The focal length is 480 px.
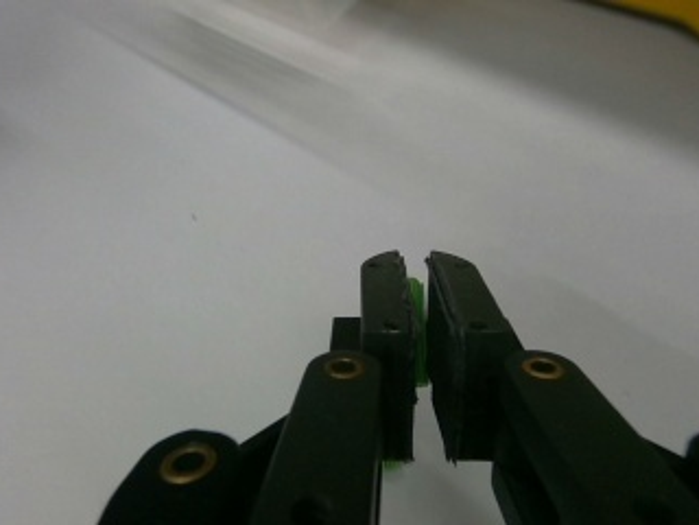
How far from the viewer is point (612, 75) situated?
172 millimetres

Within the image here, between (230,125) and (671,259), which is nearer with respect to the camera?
(671,259)

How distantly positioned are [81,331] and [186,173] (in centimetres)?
7.0

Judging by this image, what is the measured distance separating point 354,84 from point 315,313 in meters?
0.10

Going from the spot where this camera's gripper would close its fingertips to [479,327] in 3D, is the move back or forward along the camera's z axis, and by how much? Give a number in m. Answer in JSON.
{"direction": "back", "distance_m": 0.034}

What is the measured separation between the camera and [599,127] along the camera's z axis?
0.530 feet

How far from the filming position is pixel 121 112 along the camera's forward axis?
8.62 inches

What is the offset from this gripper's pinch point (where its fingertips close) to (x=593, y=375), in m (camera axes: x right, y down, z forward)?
(0.050, 0.021, 0.011)

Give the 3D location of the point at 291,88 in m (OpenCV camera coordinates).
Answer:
(-0.024, -0.074, 0.204)

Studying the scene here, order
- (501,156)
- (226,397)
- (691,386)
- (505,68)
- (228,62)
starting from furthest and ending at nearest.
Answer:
(228,62) > (505,68) > (501,156) > (226,397) > (691,386)

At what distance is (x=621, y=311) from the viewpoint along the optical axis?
0.13 meters

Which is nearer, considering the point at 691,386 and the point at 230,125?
the point at 691,386

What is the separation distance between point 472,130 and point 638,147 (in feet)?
0.18

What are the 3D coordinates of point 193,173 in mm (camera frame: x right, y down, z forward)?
(-61, -35, 190)

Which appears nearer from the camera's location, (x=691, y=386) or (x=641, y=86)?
(x=691, y=386)

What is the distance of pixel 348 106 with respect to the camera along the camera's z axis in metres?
0.19

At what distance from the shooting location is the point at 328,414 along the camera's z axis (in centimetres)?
6.2

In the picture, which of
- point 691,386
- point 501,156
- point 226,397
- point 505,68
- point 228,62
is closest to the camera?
point 691,386

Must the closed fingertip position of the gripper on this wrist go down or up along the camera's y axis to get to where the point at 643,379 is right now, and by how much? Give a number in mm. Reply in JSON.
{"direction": "down", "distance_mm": 22}

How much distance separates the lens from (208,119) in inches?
8.05

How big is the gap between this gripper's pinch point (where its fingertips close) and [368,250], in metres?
0.05

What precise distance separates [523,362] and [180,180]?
0.520 feet

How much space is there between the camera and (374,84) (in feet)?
0.64

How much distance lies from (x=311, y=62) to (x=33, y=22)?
17.9 cm

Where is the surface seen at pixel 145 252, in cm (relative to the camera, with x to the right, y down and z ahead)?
(-7.4, -0.4, 17.5)

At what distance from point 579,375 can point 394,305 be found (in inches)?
1.24

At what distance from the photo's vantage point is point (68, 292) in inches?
6.80
